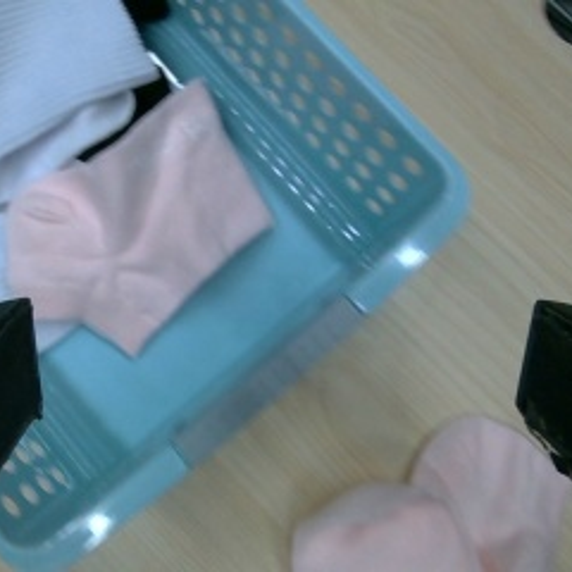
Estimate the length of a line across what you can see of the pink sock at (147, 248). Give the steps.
Actual size ~ 7.8 cm
Endpoints: (88, 160), (184, 302)
Apparent size = sqrt((184 - 88)**2 + (302 - 160)**2) = 171 px
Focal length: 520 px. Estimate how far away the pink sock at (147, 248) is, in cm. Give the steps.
Distance = focal length * actual size / apparent size = 520 * 7.8 / 171 = 23.7 cm
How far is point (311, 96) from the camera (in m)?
0.232
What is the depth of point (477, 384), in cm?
26.0
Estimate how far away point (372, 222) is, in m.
0.259
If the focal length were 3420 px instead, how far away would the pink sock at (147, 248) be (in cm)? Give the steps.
Distance = focal length * actual size / apparent size = 3420 * 7.8 / 171 = 156.0 cm
